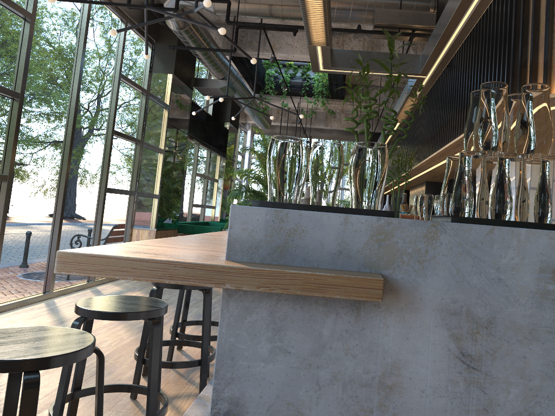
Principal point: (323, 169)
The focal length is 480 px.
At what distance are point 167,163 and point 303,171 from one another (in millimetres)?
6821

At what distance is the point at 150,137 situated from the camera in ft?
25.2

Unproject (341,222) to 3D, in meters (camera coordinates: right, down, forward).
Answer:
(0.05, 0.15, 1.31)

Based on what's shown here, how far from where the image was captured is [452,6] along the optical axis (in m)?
2.59

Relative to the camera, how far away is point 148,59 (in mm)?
7755

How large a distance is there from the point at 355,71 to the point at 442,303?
2652 mm

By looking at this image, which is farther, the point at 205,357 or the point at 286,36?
the point at 286,36

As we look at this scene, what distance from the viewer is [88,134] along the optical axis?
617cm

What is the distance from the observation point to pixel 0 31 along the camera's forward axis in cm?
450

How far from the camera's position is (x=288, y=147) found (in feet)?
4.47

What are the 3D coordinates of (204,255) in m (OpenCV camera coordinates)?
(-0.34, 0.25, 1.38)

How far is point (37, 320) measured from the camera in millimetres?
4508

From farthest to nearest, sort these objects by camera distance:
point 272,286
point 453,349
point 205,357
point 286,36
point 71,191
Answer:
point 286,36 > point 71,191 > point 205,357 > point 453,349 > point 272,286

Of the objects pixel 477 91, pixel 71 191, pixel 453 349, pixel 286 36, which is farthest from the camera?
pixel 286 36

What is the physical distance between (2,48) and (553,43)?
15.5ft

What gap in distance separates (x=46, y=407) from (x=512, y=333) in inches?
105

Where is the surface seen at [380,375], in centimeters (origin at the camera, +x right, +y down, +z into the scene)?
(15, 54, 126)

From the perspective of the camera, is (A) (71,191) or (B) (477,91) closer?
(B) (477,91)

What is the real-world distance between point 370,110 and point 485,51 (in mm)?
1544

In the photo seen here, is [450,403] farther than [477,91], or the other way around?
[477,91]

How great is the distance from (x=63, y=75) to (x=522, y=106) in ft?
18.1

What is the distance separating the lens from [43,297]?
5377 mm

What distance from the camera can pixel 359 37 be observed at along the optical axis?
27.9ft
